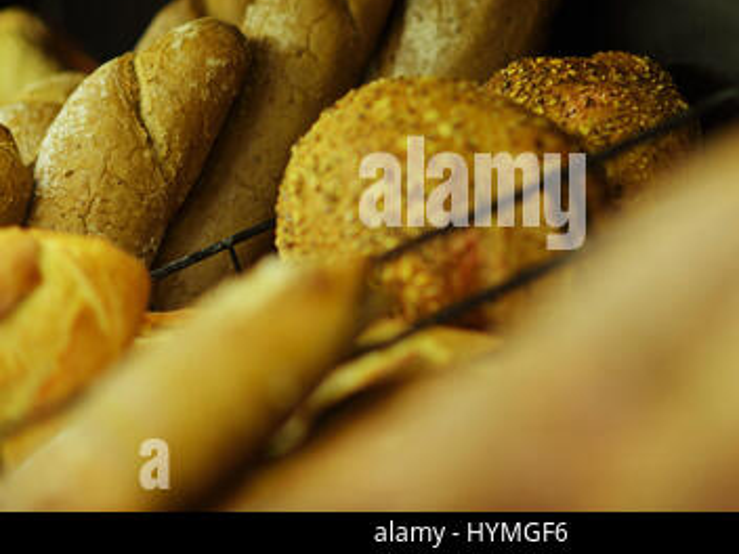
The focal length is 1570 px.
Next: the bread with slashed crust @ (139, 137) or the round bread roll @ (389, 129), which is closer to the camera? The round bread roll
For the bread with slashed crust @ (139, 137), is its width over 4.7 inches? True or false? False
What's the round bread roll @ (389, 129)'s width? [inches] About 3.9 inches
